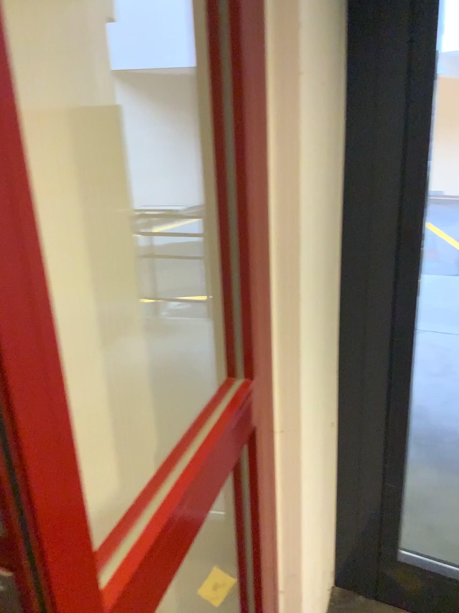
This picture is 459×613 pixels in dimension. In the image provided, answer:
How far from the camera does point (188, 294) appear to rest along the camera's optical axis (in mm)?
1068

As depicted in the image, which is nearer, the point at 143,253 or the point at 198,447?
the point at 198,447

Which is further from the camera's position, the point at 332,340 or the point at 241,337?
the point at 332,340

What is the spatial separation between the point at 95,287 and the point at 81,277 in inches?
1.7

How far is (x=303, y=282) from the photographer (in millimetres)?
1030

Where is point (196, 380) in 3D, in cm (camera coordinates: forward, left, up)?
(113, 7, -18)

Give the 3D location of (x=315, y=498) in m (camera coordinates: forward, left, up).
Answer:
(1.35, -0.23, -0.53)

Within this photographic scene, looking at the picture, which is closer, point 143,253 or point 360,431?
point 143,253

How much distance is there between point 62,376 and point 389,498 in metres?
1.04

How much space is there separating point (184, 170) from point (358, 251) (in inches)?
23.5

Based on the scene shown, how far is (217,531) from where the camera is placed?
1238 millimetres

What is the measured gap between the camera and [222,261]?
87 cm

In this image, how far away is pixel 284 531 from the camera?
1160 mm

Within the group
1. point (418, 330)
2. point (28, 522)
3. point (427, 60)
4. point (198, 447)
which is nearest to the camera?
point (28, 522)

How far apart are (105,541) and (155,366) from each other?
1.90 feet

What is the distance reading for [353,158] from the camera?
1.30 m

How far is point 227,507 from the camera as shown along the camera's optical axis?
1140mm

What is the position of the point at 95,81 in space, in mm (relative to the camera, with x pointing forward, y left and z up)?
(1086, 284, 466)

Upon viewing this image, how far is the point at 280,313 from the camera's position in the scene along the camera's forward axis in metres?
1.01

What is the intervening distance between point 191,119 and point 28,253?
2.24ft

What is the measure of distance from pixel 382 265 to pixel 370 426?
492 mm

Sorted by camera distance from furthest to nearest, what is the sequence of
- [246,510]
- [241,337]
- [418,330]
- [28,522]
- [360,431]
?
[418,330]
[360,431]
[246,510]
[241,337]
[28,522]

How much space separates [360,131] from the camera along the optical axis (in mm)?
1272
